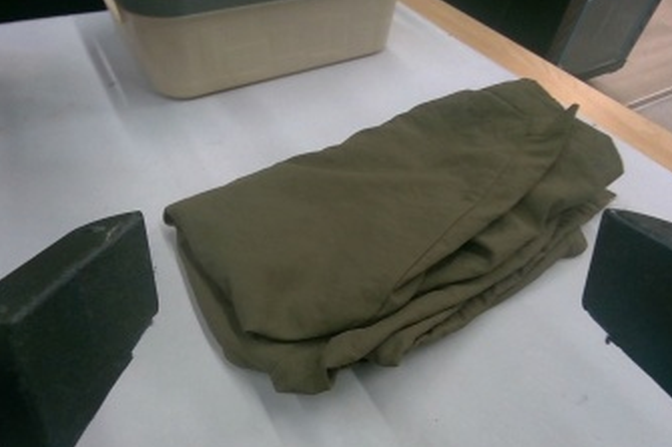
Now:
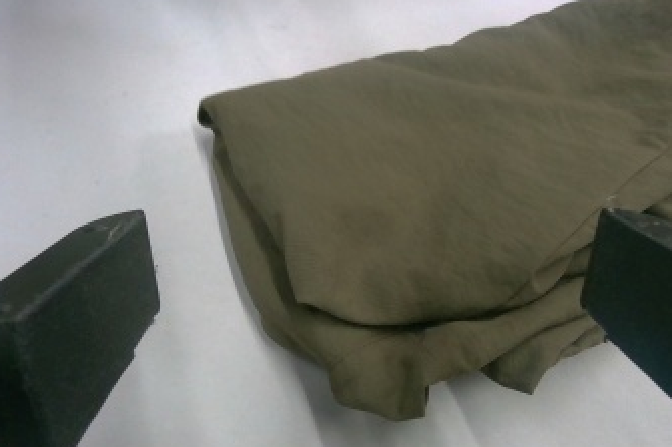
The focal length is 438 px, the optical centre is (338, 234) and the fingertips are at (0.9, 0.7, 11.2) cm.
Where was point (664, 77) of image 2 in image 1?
[481, 151]
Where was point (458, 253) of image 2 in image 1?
[345, 287]
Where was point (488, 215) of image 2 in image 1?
[364, 260]
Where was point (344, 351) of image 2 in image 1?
[278, 358]
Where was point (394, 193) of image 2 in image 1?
[303, 254]
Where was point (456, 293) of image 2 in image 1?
[345, 312]
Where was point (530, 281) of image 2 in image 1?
[390, 297]
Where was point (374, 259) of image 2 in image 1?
[292, 298]
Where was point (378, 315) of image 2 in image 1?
[298, 333]
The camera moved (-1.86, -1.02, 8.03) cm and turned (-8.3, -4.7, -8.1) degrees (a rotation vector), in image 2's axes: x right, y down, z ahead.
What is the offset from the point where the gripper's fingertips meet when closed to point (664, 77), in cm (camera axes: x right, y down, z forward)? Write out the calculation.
Match in image 1: (481, 151)
Lens distortion: small
Without the rotation = (481, 151) rotated by (8.3, 4.7, 8.1) degrees = (544, 105)
Shift in x = 544 − 664 = -120 px
Pixels from centre = 544 − 338 = 206 px
Depth = (focal length × move right − pixels from centre × move ahead) / shift = (438 × (-1.86) − 206 × 8.03) / (-120) = (-814.68 − 1654.18) / (-120) = -2468.86 / (-120) = 20.6 cm
Right of the camera ≈ 15.6 cm
Down from the camera ≈ -7.4 cm
From the fingertips = (right, down, depth) − fingertips = (15.6, -7.4, 20.6) − (0.9, 0.7, 11.2) = (14.7, -8.1, 9.4) cm
Between the fingers? no
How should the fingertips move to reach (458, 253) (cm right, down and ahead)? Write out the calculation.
Match in image 1: (345, 287)
Lens distortion: small
Without the rotation = (345, 287) rotated by (8.3, 4.7, 8.1) degrees = (378, 227)
Shift in x = 378 − 458 = -80 px
Pixels from centre = 378 − 338 = 40 px
Depth = (focal length × move right − pixels from centre × move ahead) / shift = (438 × (-1.86) − 40 × 8.03) / (-80) = (-814.68 − 321.2) / (-80) = -1135.88 / (-80) = 14.2 cm
Right of the camera = (x − centre x) × depth / focal length = (458 − 338) × 14.2 / 438 = 3.9 cm
Down from the camera = (y − centre y) × depth / focal length = (253 − 234) × 14.2 / 438 = 0.6 cm
From the fingertips = (right, down, depth) − fingertips = (3.9, 0.6, 14.2) − (0.9, 0.7, 11.2) = (3.0, -0.1, 3.0) cm
Between the fingers? no
